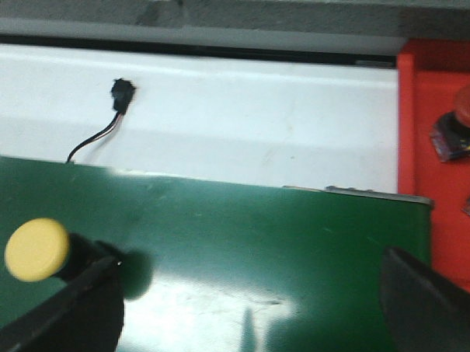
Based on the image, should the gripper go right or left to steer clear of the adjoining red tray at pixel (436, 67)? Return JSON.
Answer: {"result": "left"}
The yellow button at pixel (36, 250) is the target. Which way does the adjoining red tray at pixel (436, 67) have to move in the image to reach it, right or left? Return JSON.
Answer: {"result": "left"}
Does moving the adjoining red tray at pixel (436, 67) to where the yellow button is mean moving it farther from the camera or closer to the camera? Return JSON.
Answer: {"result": "closer"}
